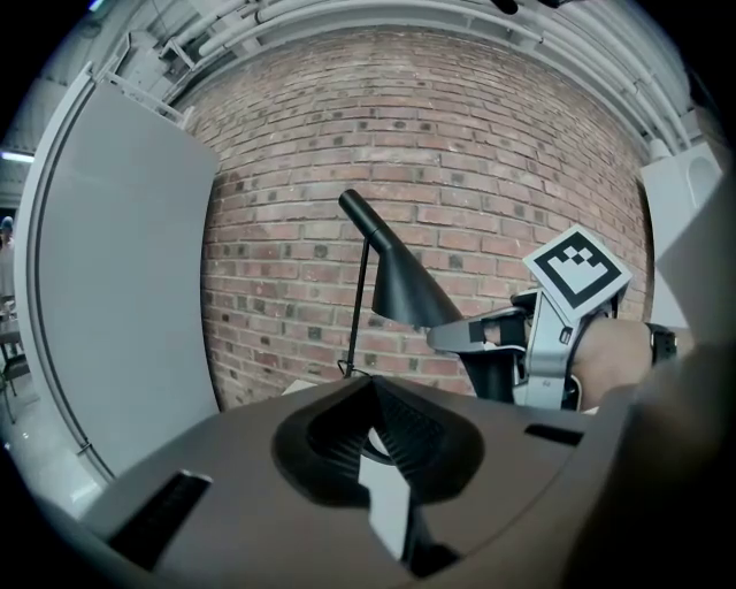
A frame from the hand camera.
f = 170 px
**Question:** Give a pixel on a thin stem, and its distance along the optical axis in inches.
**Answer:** 357,305, 12.5 in

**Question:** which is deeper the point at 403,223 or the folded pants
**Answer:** I can't find the folded pants in this picture.

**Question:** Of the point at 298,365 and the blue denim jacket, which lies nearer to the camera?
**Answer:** I'd need a view that shows the blue denim jacket, and this one doesn't.

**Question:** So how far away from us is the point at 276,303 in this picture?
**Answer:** 18.9 in

